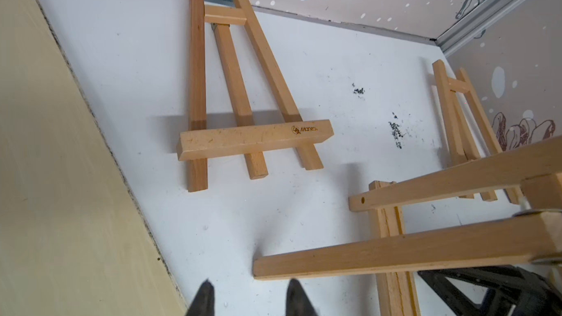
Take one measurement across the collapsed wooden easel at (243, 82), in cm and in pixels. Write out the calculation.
True span ≈ 23.0 cm
Edge pixels: (230, 7), (261, 177)
Apparent span = √((261 - 230)² + (177 - 7)²) = 173 px
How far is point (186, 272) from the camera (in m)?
0.26
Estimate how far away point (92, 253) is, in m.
0.22
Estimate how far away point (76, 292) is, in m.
0.21
